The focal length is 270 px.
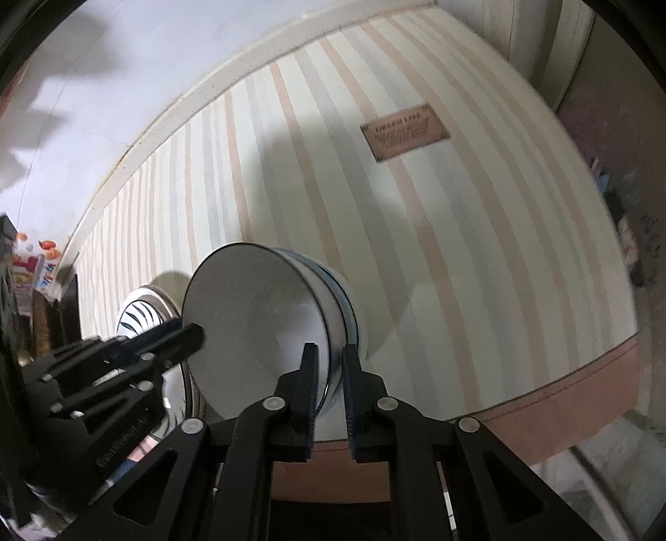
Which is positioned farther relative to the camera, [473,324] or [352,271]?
[352,271]

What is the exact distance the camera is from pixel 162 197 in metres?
0.329

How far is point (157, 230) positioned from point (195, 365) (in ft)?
0.880

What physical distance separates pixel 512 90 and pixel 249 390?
361mm

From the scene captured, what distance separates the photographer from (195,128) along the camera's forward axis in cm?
32.3

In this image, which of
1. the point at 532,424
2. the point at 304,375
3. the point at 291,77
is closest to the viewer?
the point at 304,375

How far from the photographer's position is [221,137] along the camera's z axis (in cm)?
29.6

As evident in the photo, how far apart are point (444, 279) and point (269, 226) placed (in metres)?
0.167

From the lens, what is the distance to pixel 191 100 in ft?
0.995

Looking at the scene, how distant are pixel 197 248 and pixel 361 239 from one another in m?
0.195

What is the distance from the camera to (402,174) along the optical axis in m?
0.214

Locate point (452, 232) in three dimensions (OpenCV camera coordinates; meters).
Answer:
(0.095, -0.030, 0.196)

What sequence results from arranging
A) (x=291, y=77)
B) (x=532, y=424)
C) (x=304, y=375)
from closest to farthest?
1. (x=304, y=375)
2. (x=532, y=424)
3. (x=291, y=77)

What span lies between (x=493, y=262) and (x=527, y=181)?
3.24 inches

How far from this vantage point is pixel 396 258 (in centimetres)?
20.9

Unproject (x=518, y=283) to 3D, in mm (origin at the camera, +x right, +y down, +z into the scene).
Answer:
(146, 9, 174)

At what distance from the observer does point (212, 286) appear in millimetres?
153

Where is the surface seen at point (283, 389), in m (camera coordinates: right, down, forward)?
(-0.017, 0.041, 0.086)

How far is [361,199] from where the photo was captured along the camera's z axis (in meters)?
0.224

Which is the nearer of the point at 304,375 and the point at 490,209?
the point at 304,375

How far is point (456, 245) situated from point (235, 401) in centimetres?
19.7

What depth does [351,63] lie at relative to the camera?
0.245m

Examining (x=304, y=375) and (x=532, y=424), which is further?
(x=532, y=424)
